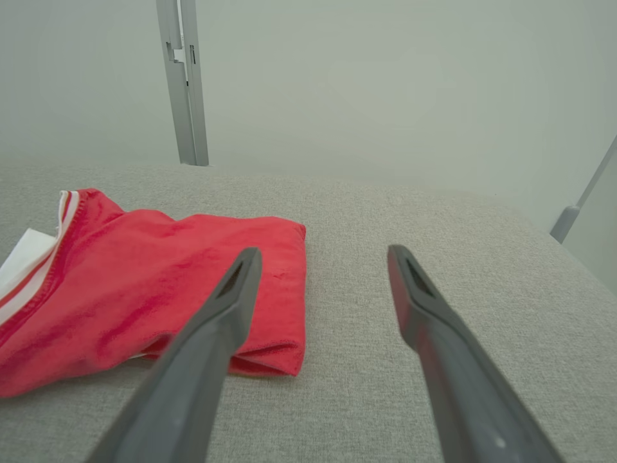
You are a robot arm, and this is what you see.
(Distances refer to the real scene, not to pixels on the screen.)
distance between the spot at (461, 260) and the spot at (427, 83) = 50 cm
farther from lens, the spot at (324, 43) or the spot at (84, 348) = the spot at (324, 43)
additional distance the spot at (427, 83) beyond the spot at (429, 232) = 30 cm
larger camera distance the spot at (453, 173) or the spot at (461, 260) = the spot at (453, 173)
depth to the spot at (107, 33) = 65 cm
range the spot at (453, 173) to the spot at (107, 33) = 83 cm
